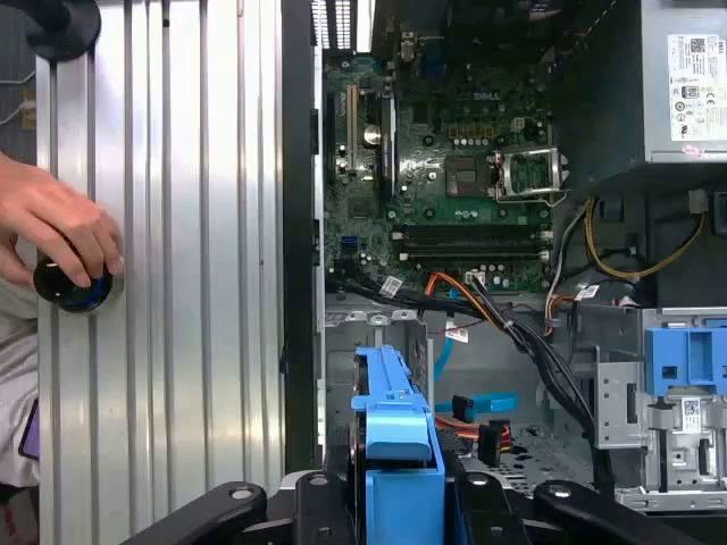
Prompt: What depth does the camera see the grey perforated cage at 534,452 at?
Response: approx. 41.8 cm

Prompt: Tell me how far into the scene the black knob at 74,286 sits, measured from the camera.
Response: approx. 42.6 cm

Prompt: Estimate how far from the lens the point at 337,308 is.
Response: approx. 46.9 cm

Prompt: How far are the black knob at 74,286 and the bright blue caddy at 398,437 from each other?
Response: approx. 42.0 cm

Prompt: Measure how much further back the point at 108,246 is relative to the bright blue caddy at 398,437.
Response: approx. 31.9 cm

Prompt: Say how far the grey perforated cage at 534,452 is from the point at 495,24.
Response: approx. 38.2 cm

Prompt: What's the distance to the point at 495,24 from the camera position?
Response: approx. 37.5 cm

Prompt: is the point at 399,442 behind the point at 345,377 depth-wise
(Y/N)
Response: N

